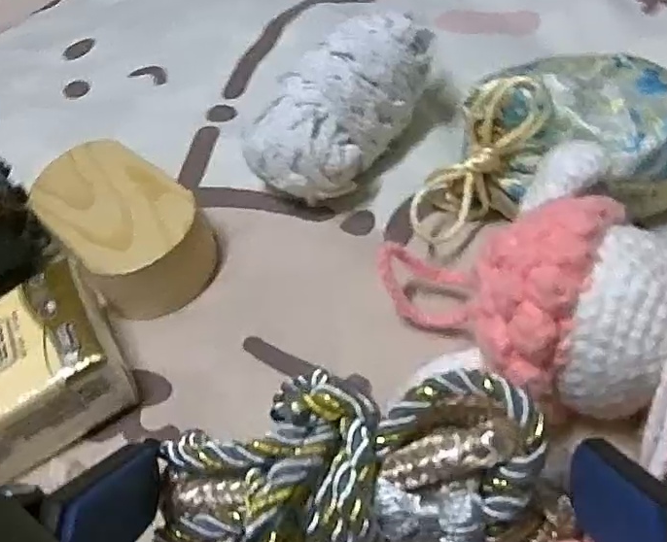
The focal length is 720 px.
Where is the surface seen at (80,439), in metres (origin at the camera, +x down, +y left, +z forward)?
(0.048, 0.073, 0.195)

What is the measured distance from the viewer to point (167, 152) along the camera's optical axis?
288 mm

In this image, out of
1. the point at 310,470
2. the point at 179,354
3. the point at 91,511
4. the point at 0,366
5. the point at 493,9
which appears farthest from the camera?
the point at 493,9

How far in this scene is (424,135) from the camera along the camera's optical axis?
26.1cm

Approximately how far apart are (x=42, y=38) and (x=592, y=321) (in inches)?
14.94

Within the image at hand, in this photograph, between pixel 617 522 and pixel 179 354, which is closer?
pixel 617 522

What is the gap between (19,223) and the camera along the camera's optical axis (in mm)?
244

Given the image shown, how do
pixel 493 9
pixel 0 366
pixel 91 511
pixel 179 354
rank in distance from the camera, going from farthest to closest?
pixel 493 9 > pixel 179 354 > pixel 0 366 > pixel 91 511

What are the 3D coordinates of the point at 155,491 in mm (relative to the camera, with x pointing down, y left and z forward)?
(41, 34, 130)

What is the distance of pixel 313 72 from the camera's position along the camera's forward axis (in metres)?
0.234

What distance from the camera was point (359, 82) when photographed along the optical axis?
0.233 meters

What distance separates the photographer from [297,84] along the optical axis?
235 millimetres

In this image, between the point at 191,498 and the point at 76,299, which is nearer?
the point at 191,498

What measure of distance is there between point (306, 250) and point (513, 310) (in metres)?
0.095

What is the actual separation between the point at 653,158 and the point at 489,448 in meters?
0.108

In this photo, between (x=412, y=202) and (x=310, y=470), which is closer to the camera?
(x=310, y=470)

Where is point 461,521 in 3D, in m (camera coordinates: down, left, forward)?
(0.048, -0.024, 0.132)

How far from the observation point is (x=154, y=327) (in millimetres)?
223

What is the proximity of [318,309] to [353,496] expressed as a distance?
0.282ft

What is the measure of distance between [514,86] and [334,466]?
14.3 cm

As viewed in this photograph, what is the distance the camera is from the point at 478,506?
0.133m

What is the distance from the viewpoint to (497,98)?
0.725 ft

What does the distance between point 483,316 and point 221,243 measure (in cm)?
11.1
